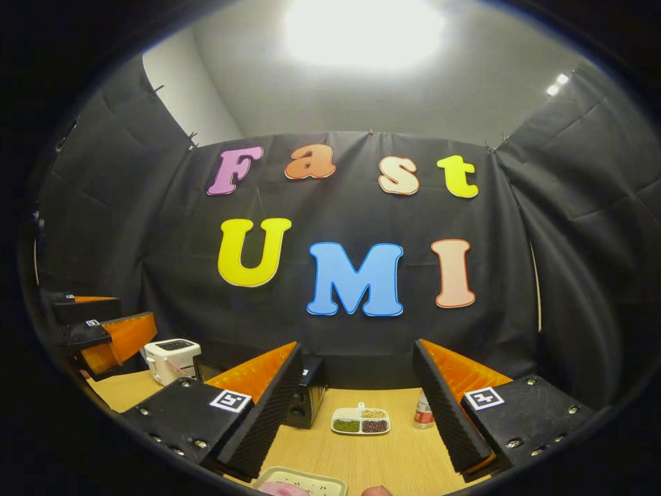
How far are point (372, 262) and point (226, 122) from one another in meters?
2.562

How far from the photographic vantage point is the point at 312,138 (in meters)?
1.016

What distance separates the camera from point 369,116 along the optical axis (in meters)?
1.990

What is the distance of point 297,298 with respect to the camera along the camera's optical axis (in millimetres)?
752

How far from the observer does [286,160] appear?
3.183ft

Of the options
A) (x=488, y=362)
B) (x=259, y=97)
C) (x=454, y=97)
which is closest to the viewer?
(x=488, y=362)

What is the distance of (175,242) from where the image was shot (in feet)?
2.896

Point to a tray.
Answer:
(302,480)

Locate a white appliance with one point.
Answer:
[171,358]

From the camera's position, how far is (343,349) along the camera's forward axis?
0.675 meters

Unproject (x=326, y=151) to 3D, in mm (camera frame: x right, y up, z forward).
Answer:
(-29, 520, 966)

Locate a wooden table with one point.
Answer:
(388, 455)

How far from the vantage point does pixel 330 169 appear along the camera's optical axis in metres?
0.919

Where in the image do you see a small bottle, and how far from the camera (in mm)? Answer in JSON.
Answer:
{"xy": [423, 411], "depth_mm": 346}

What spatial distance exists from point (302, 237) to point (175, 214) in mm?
731

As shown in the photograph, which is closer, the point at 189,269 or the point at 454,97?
the point at 189,269

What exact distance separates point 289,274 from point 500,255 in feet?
2.716

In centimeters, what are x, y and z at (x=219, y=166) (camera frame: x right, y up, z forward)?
(-61.3, 49.8, 101.8)

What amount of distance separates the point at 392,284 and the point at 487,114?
2434 millimetres

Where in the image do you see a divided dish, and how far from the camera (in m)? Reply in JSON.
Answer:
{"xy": [361, 420], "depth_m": 0.423}

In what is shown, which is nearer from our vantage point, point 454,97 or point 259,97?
point 454,97

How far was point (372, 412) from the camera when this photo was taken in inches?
18.09
